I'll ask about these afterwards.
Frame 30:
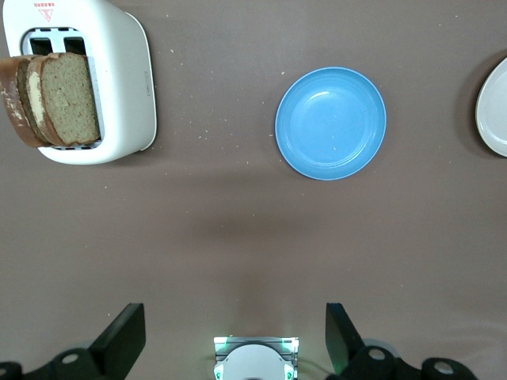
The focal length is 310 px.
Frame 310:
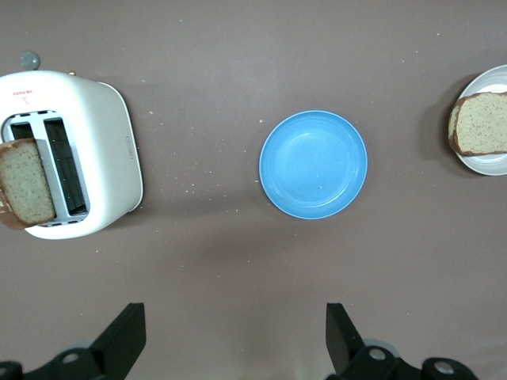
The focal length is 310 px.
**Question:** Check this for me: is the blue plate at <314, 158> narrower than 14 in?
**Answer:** yes

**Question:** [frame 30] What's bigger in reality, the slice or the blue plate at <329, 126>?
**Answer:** the blue plate

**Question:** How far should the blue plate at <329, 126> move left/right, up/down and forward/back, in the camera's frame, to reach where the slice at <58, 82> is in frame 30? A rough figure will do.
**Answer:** left 14 in, up 0 in, back 8 in

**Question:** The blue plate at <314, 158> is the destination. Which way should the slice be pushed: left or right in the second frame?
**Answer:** right

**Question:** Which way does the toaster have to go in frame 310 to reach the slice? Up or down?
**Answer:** down

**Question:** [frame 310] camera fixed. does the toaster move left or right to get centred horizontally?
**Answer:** right

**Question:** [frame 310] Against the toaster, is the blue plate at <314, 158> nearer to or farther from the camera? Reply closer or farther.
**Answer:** farther

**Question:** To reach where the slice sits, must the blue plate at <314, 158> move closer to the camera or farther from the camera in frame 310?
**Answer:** closer

